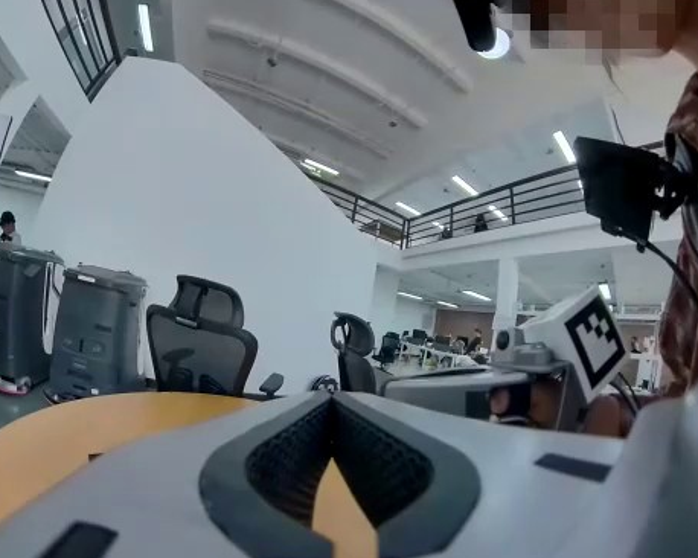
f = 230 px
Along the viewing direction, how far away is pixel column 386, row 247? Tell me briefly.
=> Pixel column 386, row 247 appears at a camera distance of 4.57 m.
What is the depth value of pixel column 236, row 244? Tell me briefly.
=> Along the camera's viewing axis, pixel column 236, row 244 is 2.18 m out.
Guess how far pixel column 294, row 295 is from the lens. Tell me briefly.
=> In camera coordinates, pixel column 294, row 295 has a depth of 2.47 m.
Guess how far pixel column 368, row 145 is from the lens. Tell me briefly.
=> From where the picture was taken, pixel column 368, row 145 is about 5.62 m away.
